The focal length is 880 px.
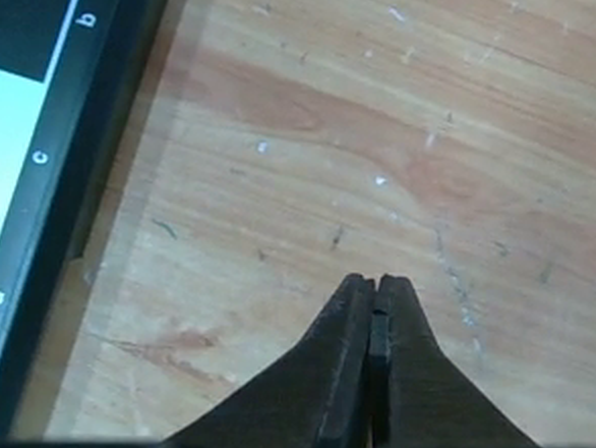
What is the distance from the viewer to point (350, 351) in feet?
0.353

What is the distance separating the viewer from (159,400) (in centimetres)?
21.5

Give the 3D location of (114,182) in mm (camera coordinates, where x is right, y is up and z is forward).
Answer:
(-42, 10, 214)

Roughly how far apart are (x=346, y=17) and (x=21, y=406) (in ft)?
0.391

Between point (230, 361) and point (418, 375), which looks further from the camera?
point (230, 361)

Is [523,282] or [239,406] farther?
[523,282]

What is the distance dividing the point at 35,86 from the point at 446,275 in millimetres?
103

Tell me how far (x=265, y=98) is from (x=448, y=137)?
0.045 meters

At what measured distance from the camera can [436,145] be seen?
0.689 feet

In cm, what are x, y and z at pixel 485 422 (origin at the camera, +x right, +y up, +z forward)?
(1.8, -1.9, 8.3)

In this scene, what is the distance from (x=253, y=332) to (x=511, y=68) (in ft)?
0.293

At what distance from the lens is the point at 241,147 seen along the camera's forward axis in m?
0.212

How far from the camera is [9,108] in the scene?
0.198 metres

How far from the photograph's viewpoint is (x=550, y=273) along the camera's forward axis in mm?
209

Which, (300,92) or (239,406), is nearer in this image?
(239,406)

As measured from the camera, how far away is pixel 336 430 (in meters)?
0.084

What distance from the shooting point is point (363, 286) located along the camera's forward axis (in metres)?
0.141

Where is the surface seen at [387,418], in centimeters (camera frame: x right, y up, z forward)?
(0.9, -1.9, 8.7)

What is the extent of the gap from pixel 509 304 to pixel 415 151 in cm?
4.4

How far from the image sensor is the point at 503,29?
0.209 metres
